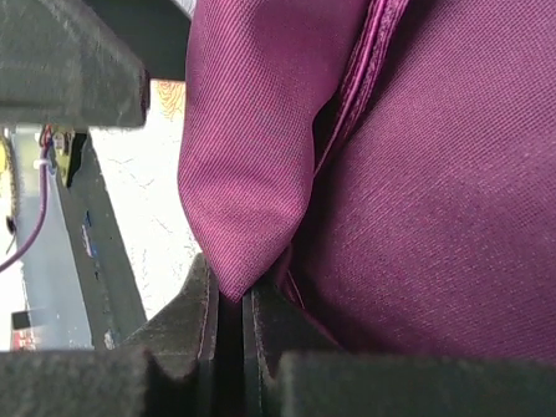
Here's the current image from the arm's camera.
Tell me if the point at column 408, row 37 is beyond 2 inches from the camera. (Y/N) -> Y
What's the straight distance from the point at column 501, row 229 over to the point at column 279, row 143? [inches] Leave out the unit. -> 1.8
Pick the nearer of the point at column 352, row 334 and the point at column 279, row 143. -> point at column 279, row 143
